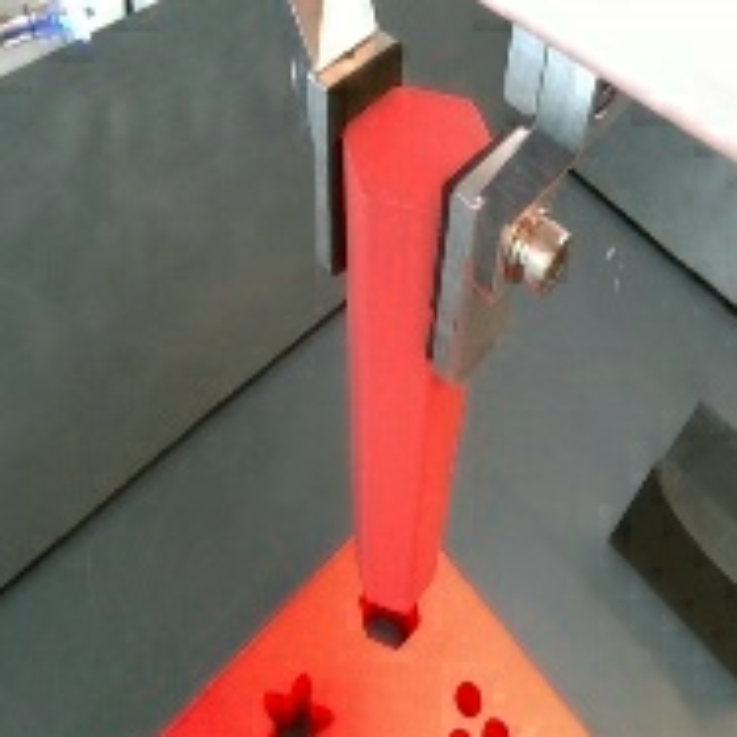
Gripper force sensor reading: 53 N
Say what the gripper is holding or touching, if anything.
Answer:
The gripper is holding a long red hexagonal peg.
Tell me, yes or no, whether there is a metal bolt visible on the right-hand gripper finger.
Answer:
Yes, a shiny metal bolt is visible on it.
How far away from the viewer does point x=348, y=206 sit?
Answer:
14.0 cm
Tell me the distance from the viewpoint to the long glossy red hexagon peg at x=400, y=340.
Answer:
14.3 cm
Point x=183, y=545 or point x=407, y=573: which one is farther away from the camera?
Answer:
Point x=183, y=545
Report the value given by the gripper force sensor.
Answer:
53 N
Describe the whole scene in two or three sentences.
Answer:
A metal gripper holds a long red hexagonal peg upright above an orange-red board with shaped holes. The background is made up of dark grey surfaces, with a dark block-like object at the right. Part of a white surface shows at the top right.
